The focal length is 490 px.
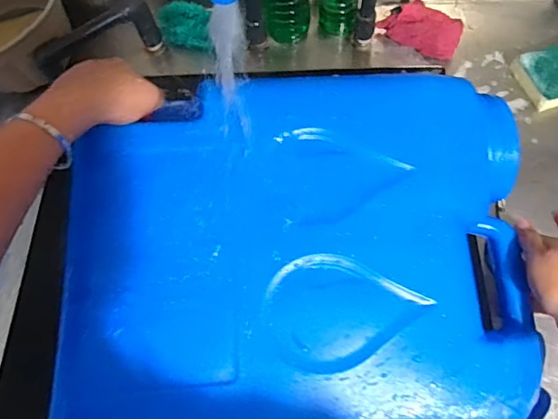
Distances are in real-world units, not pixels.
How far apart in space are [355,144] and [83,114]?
221mm

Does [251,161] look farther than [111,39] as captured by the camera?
No

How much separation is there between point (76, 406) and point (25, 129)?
0.662 feet

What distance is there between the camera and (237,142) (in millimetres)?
417

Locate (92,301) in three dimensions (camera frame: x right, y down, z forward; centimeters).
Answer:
(-14.1, 6.7, 39.8)

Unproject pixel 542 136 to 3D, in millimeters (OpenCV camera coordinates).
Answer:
(338, -94, 611)

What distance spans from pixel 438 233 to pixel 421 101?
119 millimetres

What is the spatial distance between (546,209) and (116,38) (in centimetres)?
61.7

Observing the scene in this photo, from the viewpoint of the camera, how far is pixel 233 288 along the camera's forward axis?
395 mm

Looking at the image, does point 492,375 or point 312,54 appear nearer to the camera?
point 492,375

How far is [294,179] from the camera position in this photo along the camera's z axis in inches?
16.22

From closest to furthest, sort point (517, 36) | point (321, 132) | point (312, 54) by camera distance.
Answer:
point (321, 132) → point (517, 36) → point (312, 54)

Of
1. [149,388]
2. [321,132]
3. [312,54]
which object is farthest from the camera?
[312,54]

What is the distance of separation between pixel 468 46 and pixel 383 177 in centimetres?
36.5

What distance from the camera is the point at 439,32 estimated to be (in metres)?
0.609

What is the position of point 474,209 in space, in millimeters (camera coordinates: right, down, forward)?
(177, -1, 440)

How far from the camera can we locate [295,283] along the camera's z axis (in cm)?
39.6

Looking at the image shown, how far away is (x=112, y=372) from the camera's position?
1.252ft

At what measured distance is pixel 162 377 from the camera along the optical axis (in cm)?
38.3

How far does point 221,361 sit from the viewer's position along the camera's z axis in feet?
1.270

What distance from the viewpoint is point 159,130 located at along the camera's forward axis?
42.8 cm

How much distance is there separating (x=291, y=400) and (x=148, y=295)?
0.132 meters

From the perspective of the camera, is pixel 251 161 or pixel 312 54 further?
pixel 312 54
